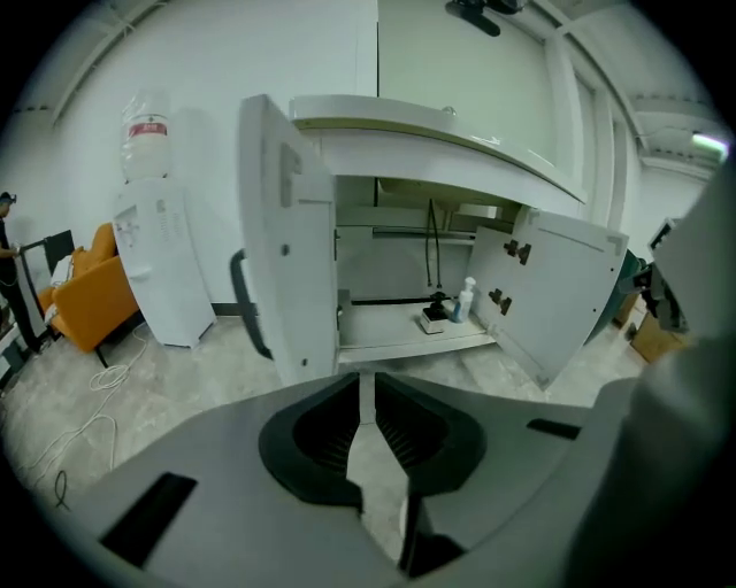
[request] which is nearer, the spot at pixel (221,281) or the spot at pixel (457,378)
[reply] the spot at pixel (457,378)
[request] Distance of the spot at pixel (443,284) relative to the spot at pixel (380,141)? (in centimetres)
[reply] approx. 87.3cm
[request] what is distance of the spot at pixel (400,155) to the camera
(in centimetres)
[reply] approx. 27.4cm
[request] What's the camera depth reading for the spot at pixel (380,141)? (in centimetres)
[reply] approx. 25.8cm
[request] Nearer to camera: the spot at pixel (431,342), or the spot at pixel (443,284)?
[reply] the spot at pixel (431,342)
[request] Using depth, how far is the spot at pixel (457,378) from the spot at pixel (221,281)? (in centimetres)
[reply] approx. 129.0cm
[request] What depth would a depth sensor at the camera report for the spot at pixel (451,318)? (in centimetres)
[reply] approx. 62.6cm
